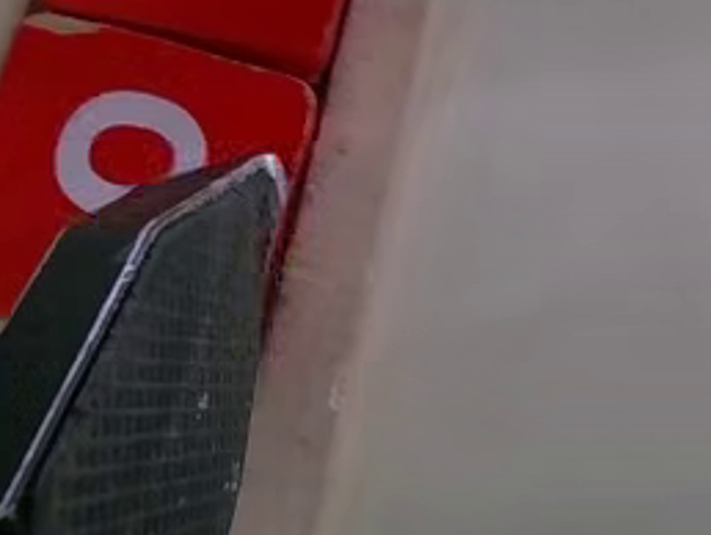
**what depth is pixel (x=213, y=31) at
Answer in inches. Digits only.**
4.7

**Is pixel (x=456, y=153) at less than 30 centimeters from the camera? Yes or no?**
yes

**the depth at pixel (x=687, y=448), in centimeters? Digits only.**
11.6

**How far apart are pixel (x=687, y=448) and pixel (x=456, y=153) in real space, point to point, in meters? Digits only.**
0.041

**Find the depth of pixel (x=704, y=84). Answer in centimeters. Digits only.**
12.7

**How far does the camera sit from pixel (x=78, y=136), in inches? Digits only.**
4.6

